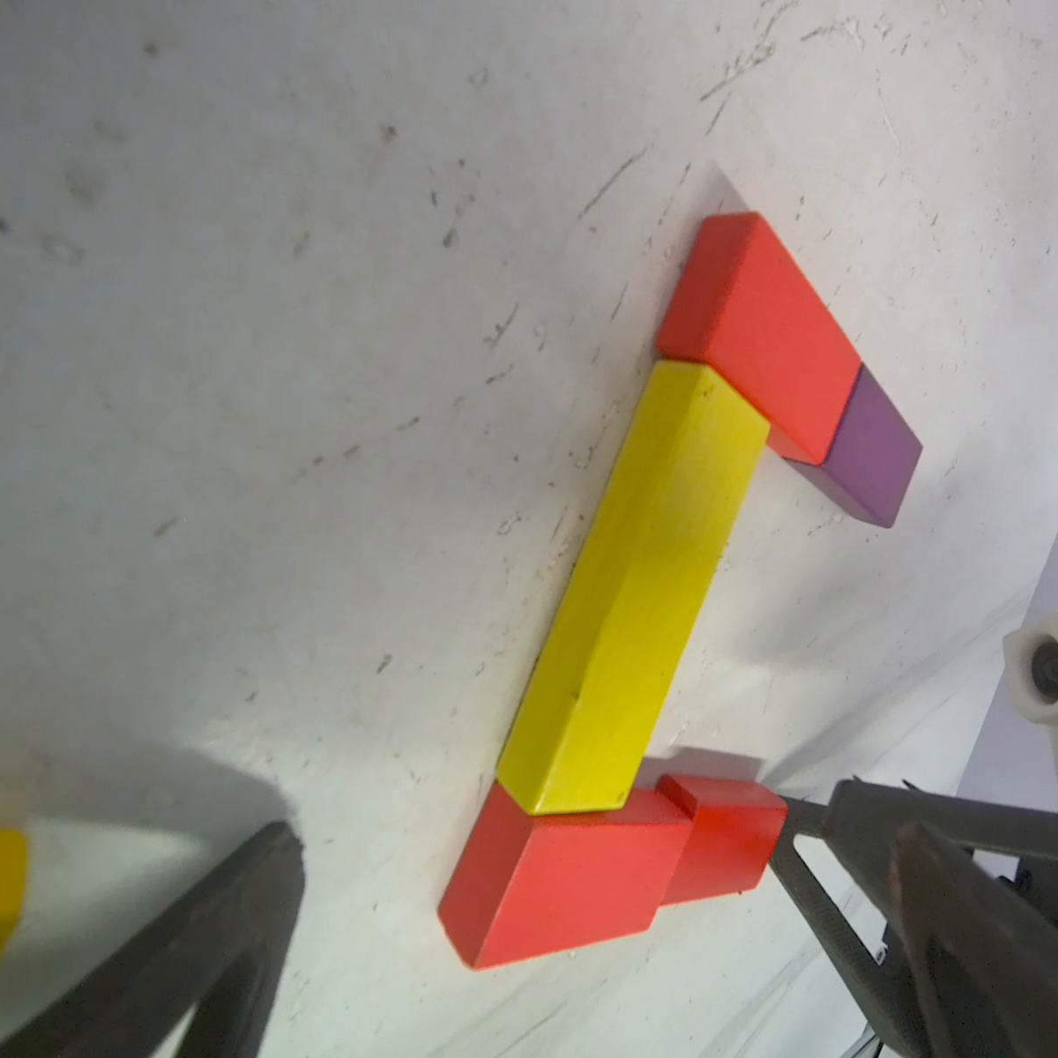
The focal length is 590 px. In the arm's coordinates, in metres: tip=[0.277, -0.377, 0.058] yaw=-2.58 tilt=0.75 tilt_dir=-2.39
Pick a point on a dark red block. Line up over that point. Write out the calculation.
Dark red block: pixel (556, 883)
Going straight down, the gripper lands at: (480, 739)
Error right in the image ≈ 0.007 m
Error up in the image ≈ -0.029 m
Image right, in the arm's axes = (cos(yaw), sin(yaw)) = (cos(-2.58), sin(-2.58)) = (-0.846, -0.533)
Image up, in the arm's axes = (-sin(yaw), cos(yaw)) = (0.533, -0.846)
Move = error right × image right + error up × image up = 0.007 × (-0.846, -0.533) + (-0.029) × (0.533, -0.846) = (-0.021, 0.021) m
New position = tip + move = (0.277, -0.377) + (-0.021, 0.021) = (0.256, -0.356) m
Length of the move = √((-0.021)² + 0.021²) = 0.030 m
Lined up to begin with (within 0.02 m)? 0.030 ≥ 0.02, so no
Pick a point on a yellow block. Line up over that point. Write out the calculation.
Yellow block: pixel (632, 600)
Going straight down, the gripper lands at: (480, 739)
Error right in the image ≈ 0.027 m
Error up in the image ≈ 0.026 m
Image right, in the arm's axes = (cos(yaw), sin(yaw)) = (cos(-2.58), sin(-2.58)) = (-0.846, -0.533)
Image up, in the arm's axes = (-sin(yaw), cos(yaw)) = (0.533, -0.846)
Move = error right × image right + error up × image up = 0.027 × (-0.846, -0.533) + 0.026 × (0.533, -0.846) = (-0.009, -0.036) m
New position = tip + move = (0.277, -0.377) + (-0.009, -0.036) = (0.268, -0.413) m
Length of the move = √((-0.009)² + (-0.036)²) = 0.037 m
Lined up to begin with (within 0.02 m)? 0.037 ≥ 0.02, so no
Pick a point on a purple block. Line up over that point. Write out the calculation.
Purple block: pixel (861, 475)
Going straight down, the gripper lands at: (480, 739)
Error right in the image ≈ 0.119 m
Error up in the image ≈ 0.034 m
Image right, in the arm's axes = (cos(yaw), sin(yaw)) = (cos(-2.58), sin(-2.58)) = (-0.846, -0.533)
Image up, in the arm's axes = (-sin(yaw), cos(yaw)) = (0.533, -0.846)
Move = error right × image right + error up × image up = 0.119 × (-0.846, -0.533) + 0.034 × (0.533, -0.846) = (-0.083, -0.092) m
New position = tip + move = (0.277, -0.377) + (-0.083, -0.092) = (0.194, -0.469) m
Length of the move = √((-0.083)² + (-0.092)²) = 0.124 m
Lined up to begin with (within 0.02 m)? 0.124 ≥ 0.02, so no
